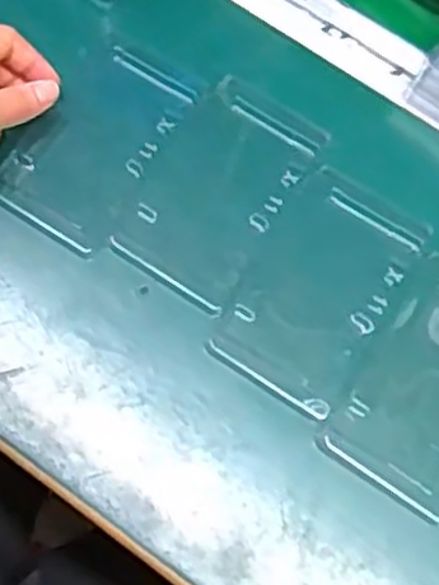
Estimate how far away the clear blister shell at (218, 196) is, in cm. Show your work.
Endpoints: (273, 102), (158, 280)
Real size ≈ 12.0 cm
Size in pixels = √((273 − 158)² + (280 − 102)²) = 212 px
Focal length ≈ 870 px
Distance = focal length × real size / size in pixels = 870 × 12.0 / 212 = 49.2 cm
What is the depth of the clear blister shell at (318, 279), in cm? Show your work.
Endpoints: (375, 198), (260, 386)
Real size ≈ 12.1 cm
Size in pixels = √((375 − 260)² + (386 − 198)²) = 220 px
Distance = focal length × real size / size in pixels = 870 × 12.1 / 220 = 47.9 cm
